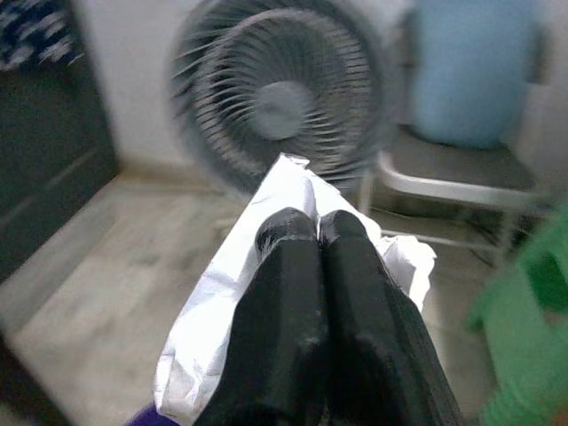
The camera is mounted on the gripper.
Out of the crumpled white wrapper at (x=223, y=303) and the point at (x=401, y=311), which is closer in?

the point at (x=401, y=311)

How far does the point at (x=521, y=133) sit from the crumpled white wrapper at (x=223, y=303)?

about 43.5 inches

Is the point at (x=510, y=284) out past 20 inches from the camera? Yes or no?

yes

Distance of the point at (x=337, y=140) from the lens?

about 16.6 inches

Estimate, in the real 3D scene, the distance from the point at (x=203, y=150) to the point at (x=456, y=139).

about 30.1 inches

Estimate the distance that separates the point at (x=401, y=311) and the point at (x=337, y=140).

about 14.7 inches

